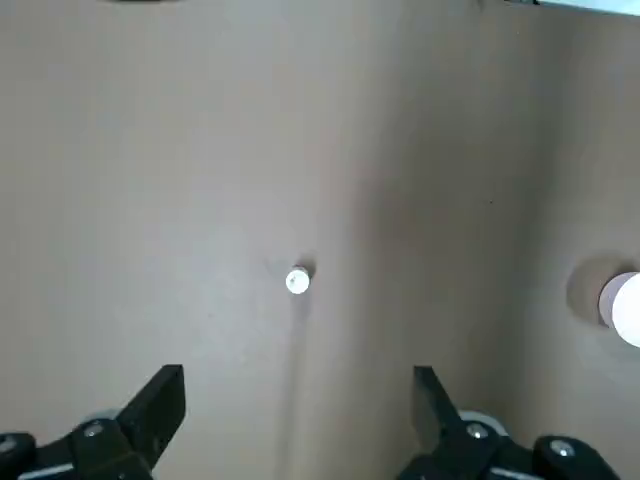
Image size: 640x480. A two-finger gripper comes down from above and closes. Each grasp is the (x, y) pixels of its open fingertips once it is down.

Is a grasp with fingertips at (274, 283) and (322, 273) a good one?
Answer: Yes

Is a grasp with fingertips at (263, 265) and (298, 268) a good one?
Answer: No

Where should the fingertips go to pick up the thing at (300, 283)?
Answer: [[281, 275], [315, 280]]

